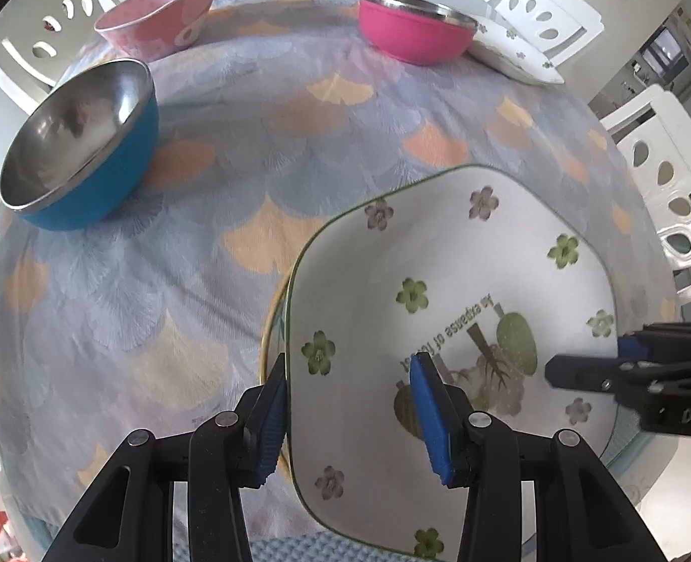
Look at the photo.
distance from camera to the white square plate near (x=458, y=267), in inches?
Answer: 6.0
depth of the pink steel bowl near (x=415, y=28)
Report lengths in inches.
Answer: 7.6
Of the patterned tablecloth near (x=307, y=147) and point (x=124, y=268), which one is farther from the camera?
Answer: patterned tablecloth near (x=307, y=147)
